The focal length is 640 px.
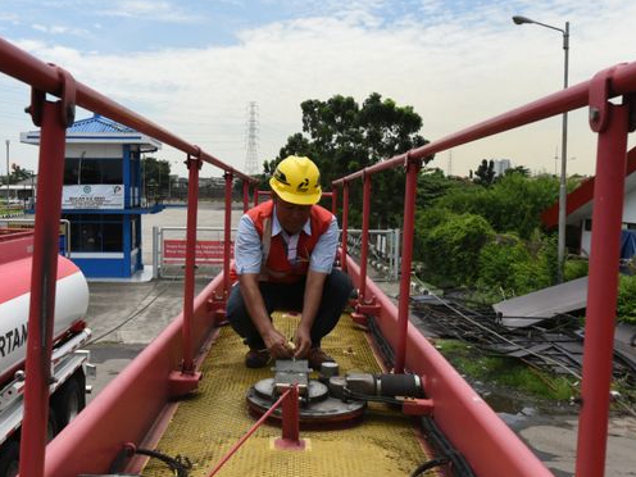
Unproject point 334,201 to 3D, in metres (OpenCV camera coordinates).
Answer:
(0.16, -0.39, 6.86)

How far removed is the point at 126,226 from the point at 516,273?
1203 centimetres

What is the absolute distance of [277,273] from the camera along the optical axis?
3.66 metres

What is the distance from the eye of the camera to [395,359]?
3.40 meters

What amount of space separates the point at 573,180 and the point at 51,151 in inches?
1152

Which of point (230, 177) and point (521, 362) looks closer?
point (230, 177)

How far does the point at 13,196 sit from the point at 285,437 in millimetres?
81485

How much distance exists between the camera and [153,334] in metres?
13.4

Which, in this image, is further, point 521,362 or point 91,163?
point 91,163

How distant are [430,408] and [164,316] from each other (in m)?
13.2

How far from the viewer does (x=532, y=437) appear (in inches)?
347

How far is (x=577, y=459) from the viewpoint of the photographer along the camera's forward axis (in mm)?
1456

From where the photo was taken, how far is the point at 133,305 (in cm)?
1645

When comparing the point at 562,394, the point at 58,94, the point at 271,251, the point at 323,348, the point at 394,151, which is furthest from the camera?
the point at 394,151

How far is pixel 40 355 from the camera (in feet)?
4.28

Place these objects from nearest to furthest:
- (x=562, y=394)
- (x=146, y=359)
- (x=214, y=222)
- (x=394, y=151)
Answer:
(x=146, y=359), (x=562, y=394), (x=394, y=151), (x=214, y=222)

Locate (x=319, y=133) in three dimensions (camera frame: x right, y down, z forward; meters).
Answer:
(0.05, -4.55, 27.99)

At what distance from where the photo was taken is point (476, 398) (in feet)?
7.79

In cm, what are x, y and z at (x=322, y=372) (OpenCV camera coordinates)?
(2, 65, 310)

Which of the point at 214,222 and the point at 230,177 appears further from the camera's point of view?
the point at 214,222

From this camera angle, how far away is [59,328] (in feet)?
20.6

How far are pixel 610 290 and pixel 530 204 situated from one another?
24.0 m

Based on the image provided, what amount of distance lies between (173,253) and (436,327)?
10.3m
